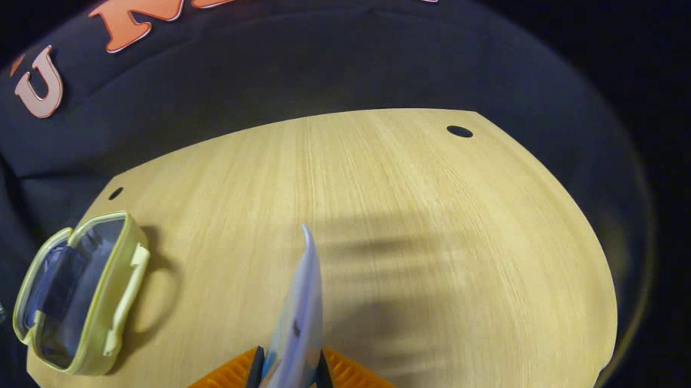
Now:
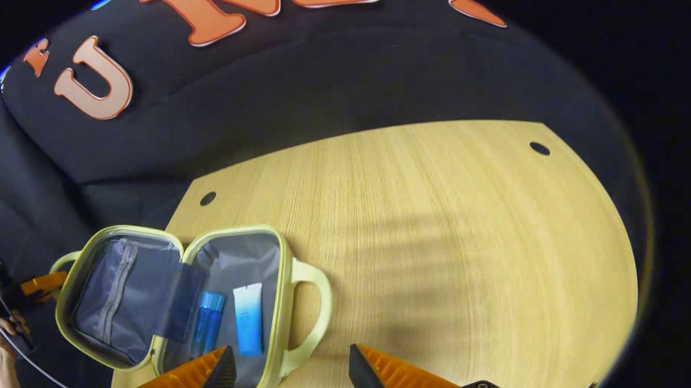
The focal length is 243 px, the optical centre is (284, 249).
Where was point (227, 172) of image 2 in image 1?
[140, 168]
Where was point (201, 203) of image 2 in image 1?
[110, 197]
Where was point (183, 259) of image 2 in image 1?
[69, 243]
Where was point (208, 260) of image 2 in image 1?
[92, 246]
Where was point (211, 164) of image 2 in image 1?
[129, 161]
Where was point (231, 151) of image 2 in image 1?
[139, 148]
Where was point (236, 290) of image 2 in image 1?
hidden
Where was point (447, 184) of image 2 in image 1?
[324, 168]
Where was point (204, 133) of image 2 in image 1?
[116, 131]
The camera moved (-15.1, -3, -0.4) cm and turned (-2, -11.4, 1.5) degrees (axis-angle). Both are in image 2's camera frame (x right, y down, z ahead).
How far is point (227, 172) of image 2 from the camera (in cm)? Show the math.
Match in image 1: (140, 168)
Lens distortion: too large to triangulate
Depth by eye ~ 66.4 cm
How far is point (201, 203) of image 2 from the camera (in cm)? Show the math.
Match in image 1: (110, 197)
Lens distortion: too large to triangulate
Depth by eye ~ 62.5 cm
